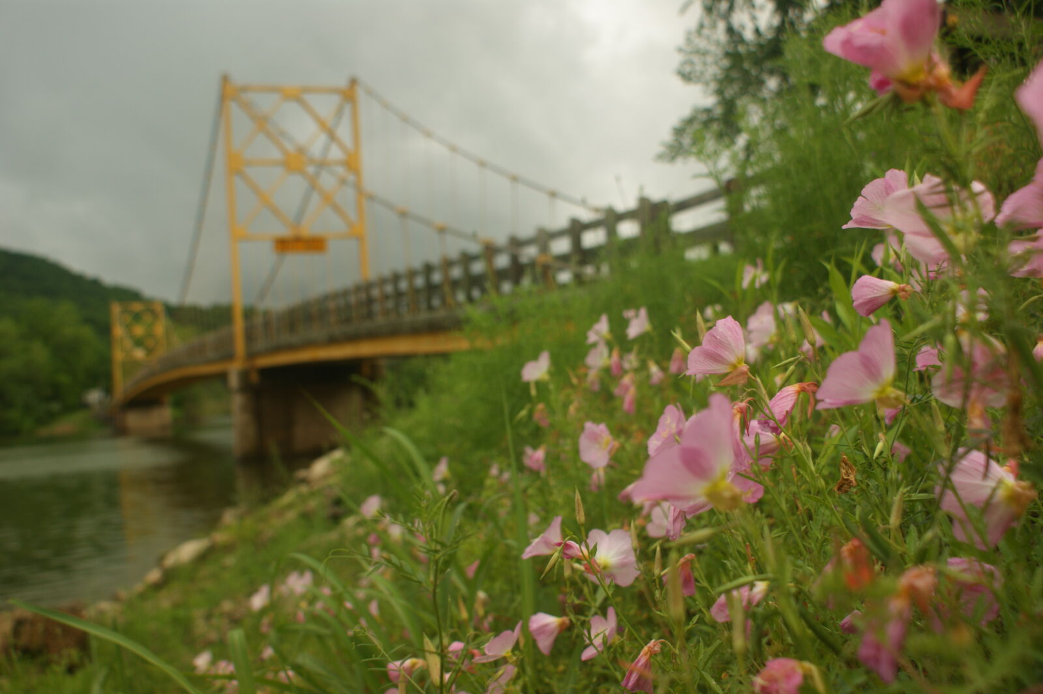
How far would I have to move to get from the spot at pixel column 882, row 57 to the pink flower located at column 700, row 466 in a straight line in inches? I get 6.5 in.
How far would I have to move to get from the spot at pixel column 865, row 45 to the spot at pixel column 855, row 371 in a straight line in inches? I get 4.7 in.
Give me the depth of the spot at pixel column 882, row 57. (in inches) Close to 11.6 in.
